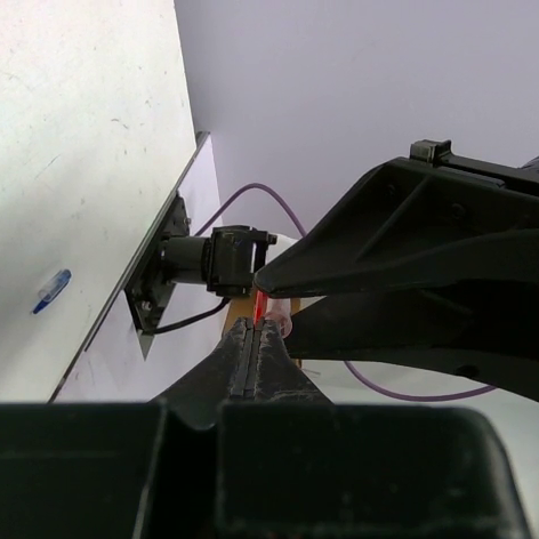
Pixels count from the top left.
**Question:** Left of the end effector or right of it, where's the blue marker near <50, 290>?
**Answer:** That's left.

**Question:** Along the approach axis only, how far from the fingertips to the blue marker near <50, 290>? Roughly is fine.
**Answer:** 14 centimetres forward.

